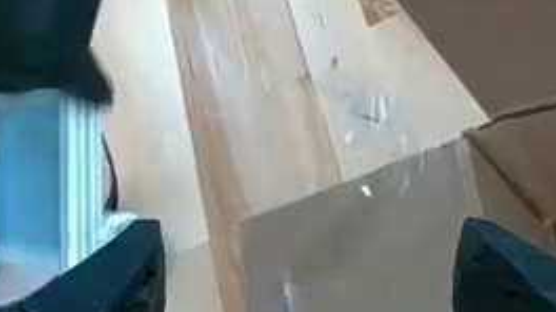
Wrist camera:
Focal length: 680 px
(1) Of pixel (144, 142) and pixel (272, 262), which has the smaller depth? Tell me briefly.
Solution: Pixel (272, 262) is closer to the camera.
(2) Give me the depth of pixel (245, 125). Tell me briefly.
Solution: Maybe 46.8cm.
(3) Find the distance between pixel (434, 192) and the camera. Tell me briefly.
Solution: The depth is 26.3cm.
